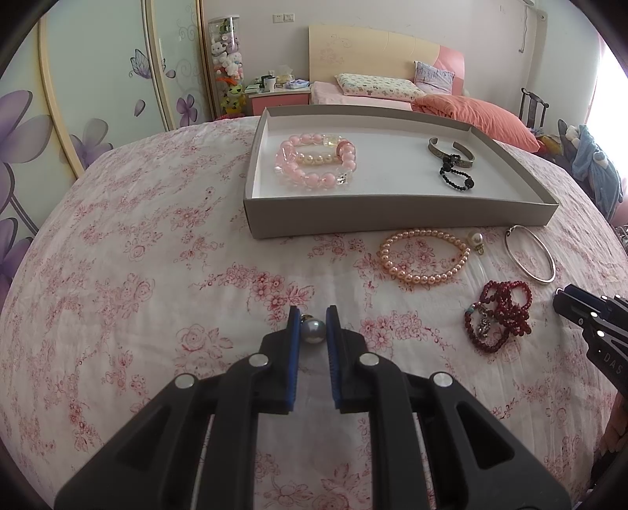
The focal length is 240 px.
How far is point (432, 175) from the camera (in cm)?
22.5
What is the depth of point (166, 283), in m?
0.141
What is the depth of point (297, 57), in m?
1.519
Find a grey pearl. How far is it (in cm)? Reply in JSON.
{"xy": [314, 333], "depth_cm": 11.8}
